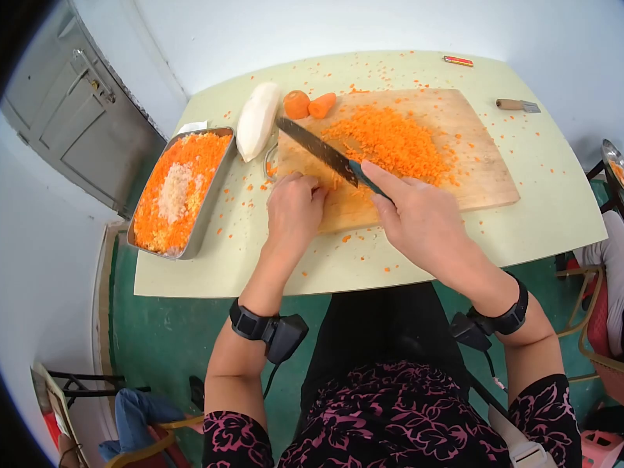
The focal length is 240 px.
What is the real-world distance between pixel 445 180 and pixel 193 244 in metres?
0.389

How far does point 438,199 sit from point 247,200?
0.293 meters

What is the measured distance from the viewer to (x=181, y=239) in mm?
335

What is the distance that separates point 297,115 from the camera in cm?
39.5

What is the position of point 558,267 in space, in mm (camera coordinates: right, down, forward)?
(1344, 188, 780)

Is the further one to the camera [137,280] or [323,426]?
[137,280]

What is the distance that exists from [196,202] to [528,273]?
1.410 m

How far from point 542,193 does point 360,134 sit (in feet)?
1.150

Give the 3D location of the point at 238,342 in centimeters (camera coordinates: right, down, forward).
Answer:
(-9.5, 13.3, 26.8)

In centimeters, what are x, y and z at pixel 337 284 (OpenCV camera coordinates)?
(3.2, 6.5, 30.6)

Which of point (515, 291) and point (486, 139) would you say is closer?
point (515, 291)

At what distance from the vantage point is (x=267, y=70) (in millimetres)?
540

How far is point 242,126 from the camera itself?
382mm

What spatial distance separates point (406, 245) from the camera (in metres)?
0.195

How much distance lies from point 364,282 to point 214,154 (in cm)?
33.0

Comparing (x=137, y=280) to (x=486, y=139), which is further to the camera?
(x=137, y=280)

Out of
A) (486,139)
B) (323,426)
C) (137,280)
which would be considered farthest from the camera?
(137,280)

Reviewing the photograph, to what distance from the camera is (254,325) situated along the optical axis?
0.267 m

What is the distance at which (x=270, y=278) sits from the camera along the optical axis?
10.56 inches

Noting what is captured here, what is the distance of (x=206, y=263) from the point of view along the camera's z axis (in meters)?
0.357

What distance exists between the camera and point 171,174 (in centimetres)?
38.4

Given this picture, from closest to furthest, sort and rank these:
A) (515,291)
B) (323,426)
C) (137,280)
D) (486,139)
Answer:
(515,291), (323,426), (486,139), (137,280)

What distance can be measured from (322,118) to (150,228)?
36.3 centimetres
